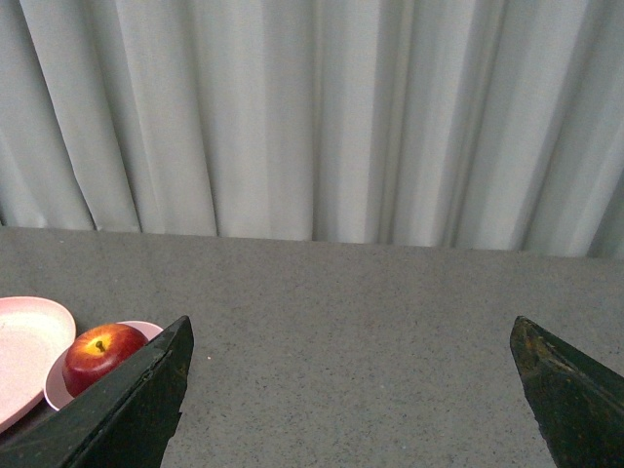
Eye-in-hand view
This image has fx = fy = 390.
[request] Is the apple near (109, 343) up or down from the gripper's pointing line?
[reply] down
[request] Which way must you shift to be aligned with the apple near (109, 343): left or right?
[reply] left
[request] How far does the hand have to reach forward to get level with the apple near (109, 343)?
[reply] ~19.5 cm
